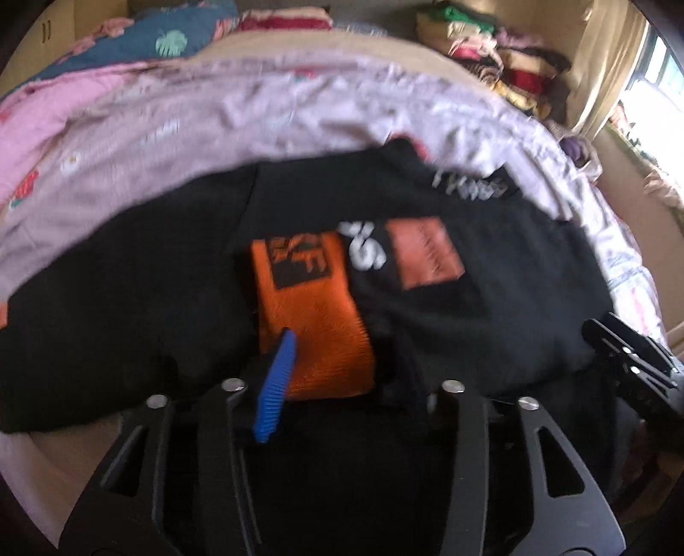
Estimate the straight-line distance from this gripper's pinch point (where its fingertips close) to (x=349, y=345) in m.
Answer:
0.01

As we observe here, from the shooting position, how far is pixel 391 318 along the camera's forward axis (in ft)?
0.44

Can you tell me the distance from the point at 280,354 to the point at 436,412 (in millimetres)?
60

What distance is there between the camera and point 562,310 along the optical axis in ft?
0.54

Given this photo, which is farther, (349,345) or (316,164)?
(316,164)

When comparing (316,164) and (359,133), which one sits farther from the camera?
(359,133)

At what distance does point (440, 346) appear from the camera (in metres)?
0.13

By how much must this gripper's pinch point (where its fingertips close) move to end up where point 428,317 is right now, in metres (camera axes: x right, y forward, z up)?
(0.049, 0.009, 0.010)

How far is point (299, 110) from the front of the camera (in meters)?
0.26

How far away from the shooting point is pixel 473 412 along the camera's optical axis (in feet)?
0.20

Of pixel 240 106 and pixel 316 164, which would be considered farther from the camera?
pixel 240 106

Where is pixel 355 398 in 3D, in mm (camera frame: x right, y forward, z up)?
(7, 115, -60)

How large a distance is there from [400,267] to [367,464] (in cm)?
10.9

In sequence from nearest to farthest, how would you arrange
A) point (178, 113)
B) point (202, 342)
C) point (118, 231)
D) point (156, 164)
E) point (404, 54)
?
point (202, 342) < point (118, 231) < point (156, 164) < point (178, 113) < point (404, 54)

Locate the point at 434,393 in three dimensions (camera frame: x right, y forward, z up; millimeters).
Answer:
(30, 75, -39)

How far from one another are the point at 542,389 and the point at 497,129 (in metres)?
0.46

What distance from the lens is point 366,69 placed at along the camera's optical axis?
386 millimetres

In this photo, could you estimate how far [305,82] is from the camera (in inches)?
12.92

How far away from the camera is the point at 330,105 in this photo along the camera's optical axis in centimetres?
28.8

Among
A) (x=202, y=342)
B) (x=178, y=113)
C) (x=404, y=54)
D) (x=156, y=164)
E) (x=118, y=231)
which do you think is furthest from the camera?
(x=404, y=54)

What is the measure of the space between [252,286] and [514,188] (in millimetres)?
270

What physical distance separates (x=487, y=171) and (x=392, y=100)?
0.19m

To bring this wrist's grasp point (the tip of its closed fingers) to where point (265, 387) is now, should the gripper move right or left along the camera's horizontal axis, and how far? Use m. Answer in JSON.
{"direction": "left", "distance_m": 0.024}

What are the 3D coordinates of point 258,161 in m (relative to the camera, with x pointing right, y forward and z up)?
(-0.062, 0.179, 0.083)

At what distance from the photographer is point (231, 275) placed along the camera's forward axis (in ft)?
0.43

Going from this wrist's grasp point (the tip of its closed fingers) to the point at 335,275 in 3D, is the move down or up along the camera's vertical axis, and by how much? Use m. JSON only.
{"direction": "up", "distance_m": 0.034}

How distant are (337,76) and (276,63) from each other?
10.8cm
